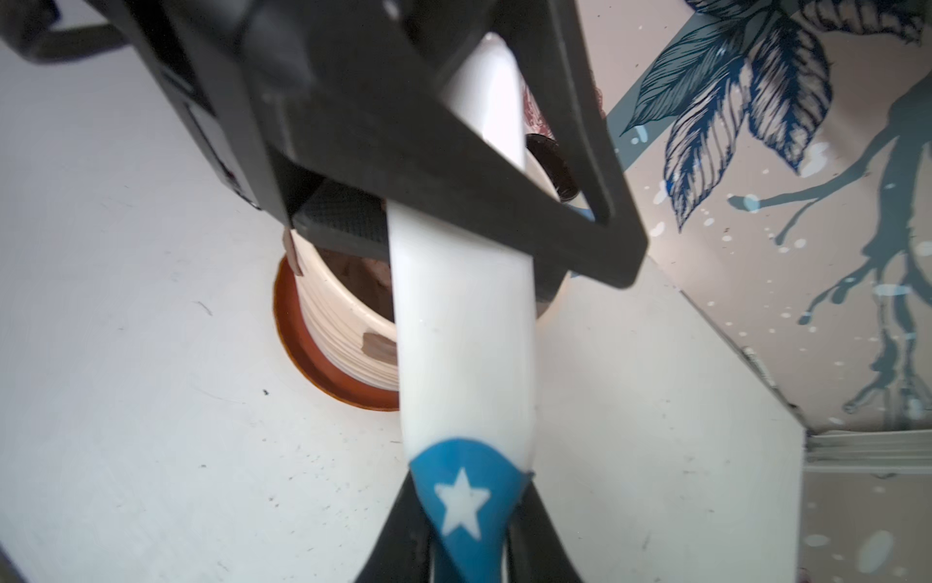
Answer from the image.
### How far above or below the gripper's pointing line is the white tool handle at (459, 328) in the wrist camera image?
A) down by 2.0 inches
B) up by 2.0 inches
B)

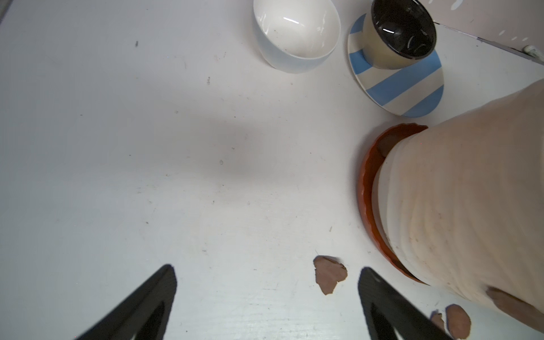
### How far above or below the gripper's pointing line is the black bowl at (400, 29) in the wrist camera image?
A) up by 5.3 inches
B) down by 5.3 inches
A)

